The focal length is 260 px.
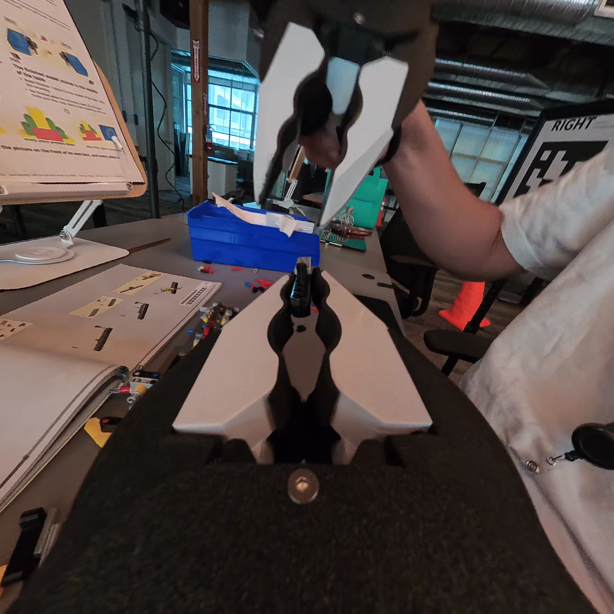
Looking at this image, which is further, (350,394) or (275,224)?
(275,224)

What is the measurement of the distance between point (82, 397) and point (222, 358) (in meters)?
0.205

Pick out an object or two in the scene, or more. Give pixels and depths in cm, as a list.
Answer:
- black beam (300, 294): 12.0 cm
- sheet holder (50, 99): 37.7 cm
- blue bin (252, 246): 56.8 cm
- grey beam (304, 262): 13.2 cm
- open instruction booklet (99, 315): 33.9 cm

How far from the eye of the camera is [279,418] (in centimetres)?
7.2

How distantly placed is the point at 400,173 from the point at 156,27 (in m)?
6.356

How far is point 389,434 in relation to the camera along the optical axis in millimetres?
63

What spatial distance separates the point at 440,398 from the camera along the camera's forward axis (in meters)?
0.071

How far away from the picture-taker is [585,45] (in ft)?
11.573

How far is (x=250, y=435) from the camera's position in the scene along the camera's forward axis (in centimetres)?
6.7

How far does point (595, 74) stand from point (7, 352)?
666.7cm

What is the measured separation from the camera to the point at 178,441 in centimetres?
6.1

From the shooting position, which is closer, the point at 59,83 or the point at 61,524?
the point at 61,524

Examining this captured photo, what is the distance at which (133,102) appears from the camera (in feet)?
13.581

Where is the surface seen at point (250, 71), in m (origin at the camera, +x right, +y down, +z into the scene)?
(-1.092, -4.535, 4.954)

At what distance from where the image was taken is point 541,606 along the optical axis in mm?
37

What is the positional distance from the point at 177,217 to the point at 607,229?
0.999m

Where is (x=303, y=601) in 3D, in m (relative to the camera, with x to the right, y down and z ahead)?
(-0.001, 0.043, 0.037)

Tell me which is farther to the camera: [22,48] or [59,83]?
[59,83]
